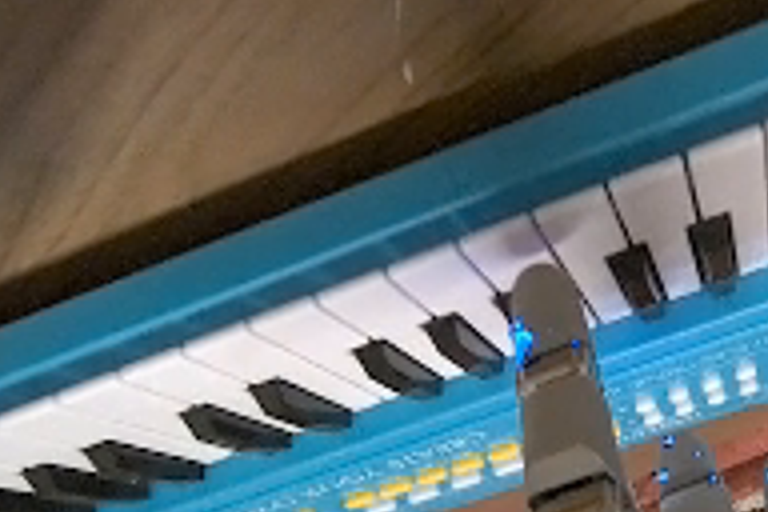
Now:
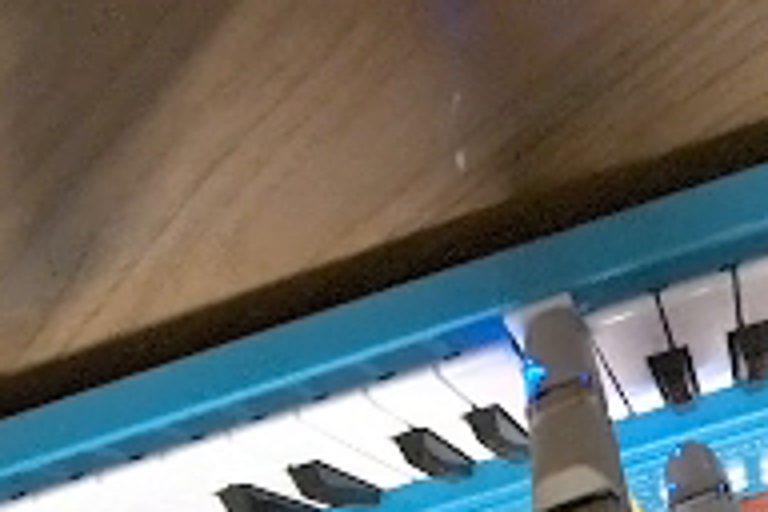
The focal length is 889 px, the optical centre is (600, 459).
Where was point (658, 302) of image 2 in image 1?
[608, 193]
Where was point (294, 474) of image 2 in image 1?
[256, 392]
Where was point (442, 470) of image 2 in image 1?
[408, 385]
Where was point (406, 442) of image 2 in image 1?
[366, 354]
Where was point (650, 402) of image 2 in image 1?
[616, 309]
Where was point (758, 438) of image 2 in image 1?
[731, 344]
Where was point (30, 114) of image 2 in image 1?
out of view
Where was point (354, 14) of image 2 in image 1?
out of view
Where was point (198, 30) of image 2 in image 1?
out of view
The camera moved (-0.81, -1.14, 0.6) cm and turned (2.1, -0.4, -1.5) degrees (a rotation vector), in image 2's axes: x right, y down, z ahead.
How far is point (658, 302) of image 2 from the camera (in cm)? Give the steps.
Match in image 1: (608, 193)
Lens distortion: small, but non-square pixels can throw off triangulation
Depth ≈ 18.4 cm
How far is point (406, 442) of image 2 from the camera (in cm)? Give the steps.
Match in image 1: (366, 354)
Lens distortion: small, but non-square pixels can throw off triangulation
Depth ≈ 21.5 cm
